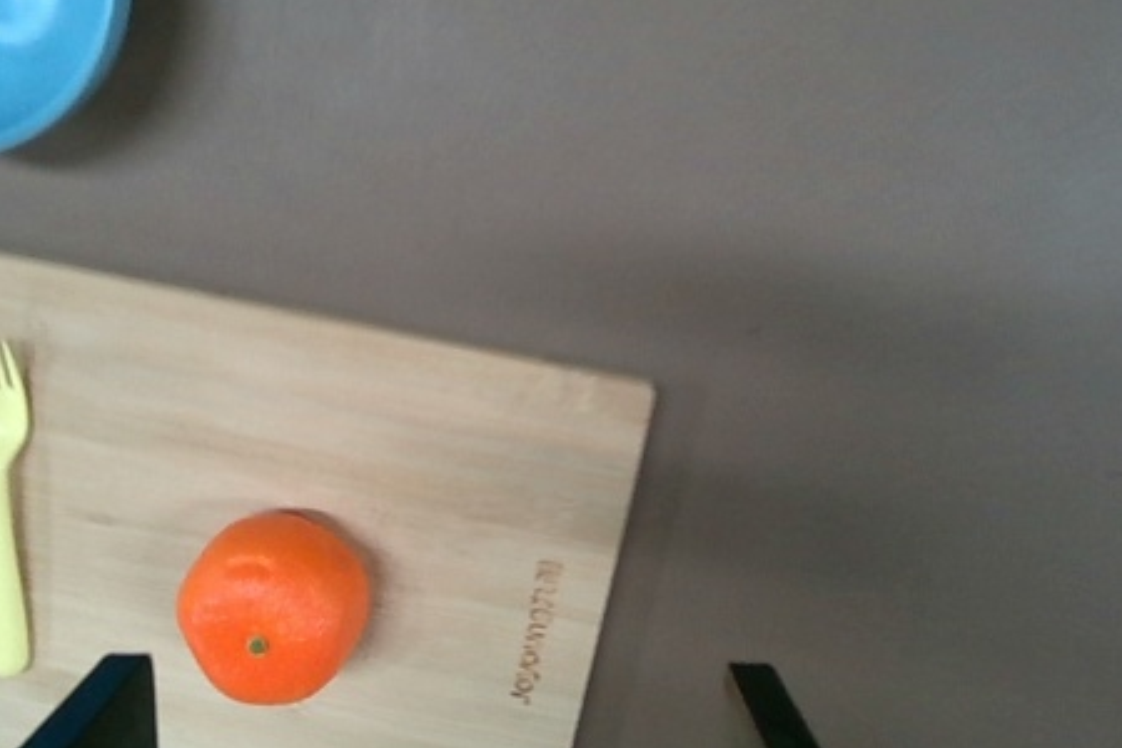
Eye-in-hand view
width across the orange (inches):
3
